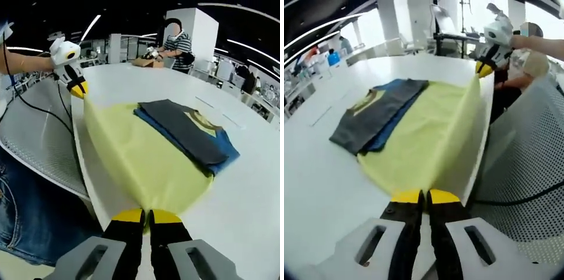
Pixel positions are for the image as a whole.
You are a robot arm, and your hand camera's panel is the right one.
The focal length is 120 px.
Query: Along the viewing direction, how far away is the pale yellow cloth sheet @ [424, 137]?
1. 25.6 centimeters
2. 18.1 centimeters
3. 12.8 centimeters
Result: 1
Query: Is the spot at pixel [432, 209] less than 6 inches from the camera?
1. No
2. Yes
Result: 2
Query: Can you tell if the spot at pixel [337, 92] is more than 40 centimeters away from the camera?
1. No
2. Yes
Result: 2
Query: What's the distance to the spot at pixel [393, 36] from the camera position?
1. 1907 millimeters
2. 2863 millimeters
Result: 2
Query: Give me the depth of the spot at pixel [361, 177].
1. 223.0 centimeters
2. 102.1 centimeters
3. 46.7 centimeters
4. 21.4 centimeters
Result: 4
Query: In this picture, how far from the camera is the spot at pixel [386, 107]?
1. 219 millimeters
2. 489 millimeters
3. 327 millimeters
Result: 3
